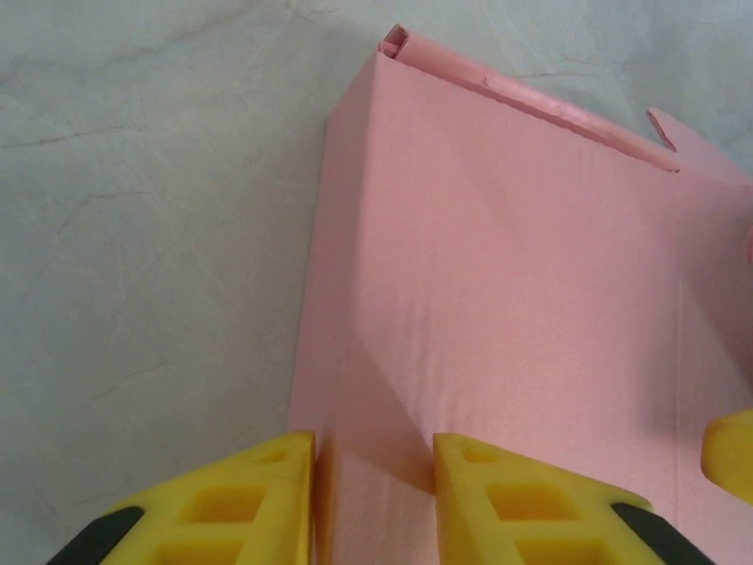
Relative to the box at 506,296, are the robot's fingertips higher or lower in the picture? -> The robot's fingertips are lower in the picture.
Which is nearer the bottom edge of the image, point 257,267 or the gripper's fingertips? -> The gripper's fingertips are nearer the bottom of the image than point 257,267.
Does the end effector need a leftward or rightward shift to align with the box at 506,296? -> Right!
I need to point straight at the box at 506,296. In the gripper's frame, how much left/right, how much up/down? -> The gripper should go 31 millimeters right and 23 millimeters up.
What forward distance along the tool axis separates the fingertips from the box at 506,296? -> Something like 26 millimeters.
